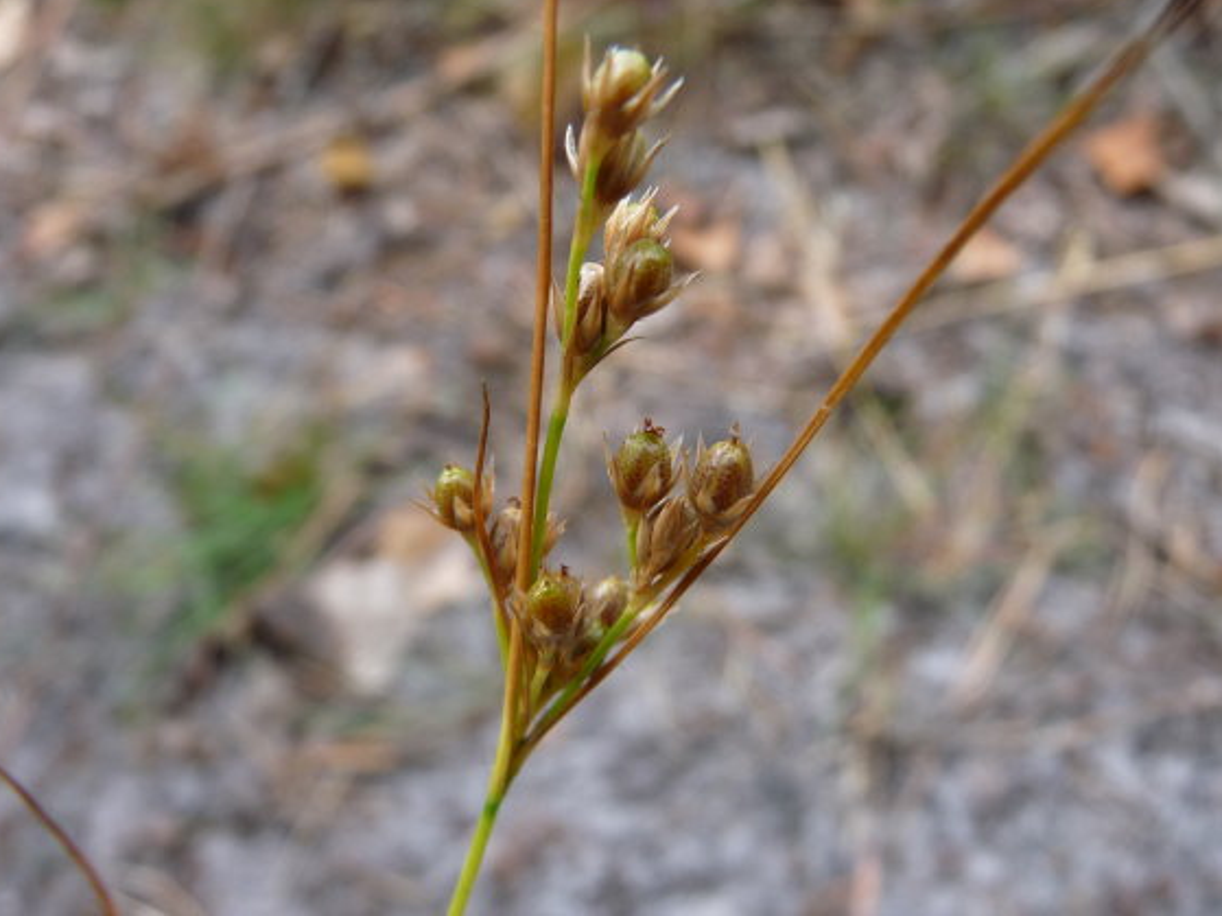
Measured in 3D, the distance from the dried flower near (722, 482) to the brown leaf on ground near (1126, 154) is 28.2 cm.
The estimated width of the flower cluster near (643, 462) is 1.7 cm.
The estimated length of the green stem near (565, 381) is 2.4 cm.
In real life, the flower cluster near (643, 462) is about 4.0 cm long.
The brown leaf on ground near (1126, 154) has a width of 1.5 cm.
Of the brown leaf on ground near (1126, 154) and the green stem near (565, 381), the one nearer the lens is the green stem.
